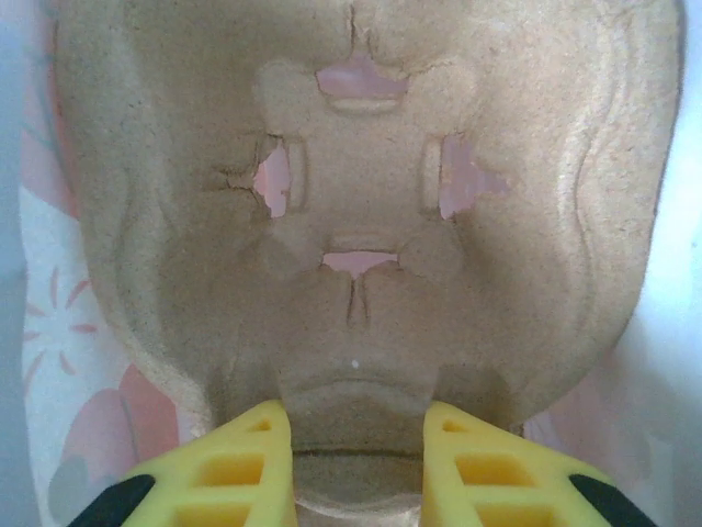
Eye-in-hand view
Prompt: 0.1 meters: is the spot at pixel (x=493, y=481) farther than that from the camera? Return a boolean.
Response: false

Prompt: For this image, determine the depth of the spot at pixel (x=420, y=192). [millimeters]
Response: about 116 millimeters

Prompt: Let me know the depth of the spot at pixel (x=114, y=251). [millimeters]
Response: about 79 millimeters

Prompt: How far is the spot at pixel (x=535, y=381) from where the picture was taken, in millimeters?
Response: about 90 millimeters

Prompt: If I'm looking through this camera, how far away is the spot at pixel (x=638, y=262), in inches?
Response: about 3.2 inches

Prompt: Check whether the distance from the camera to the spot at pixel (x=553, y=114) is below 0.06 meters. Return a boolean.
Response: false

